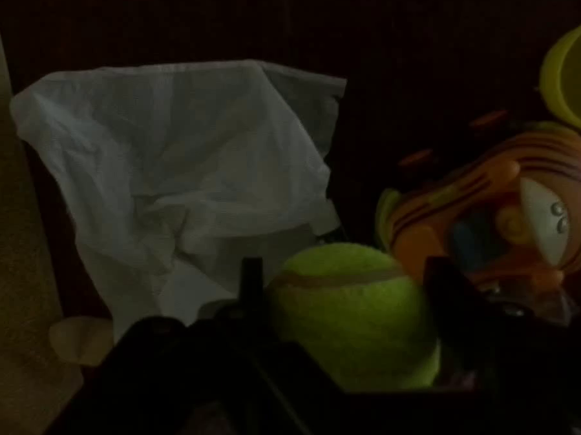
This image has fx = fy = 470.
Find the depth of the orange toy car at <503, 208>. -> 24.2 centimeters
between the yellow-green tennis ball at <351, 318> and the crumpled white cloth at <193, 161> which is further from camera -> the crumpled white cloth
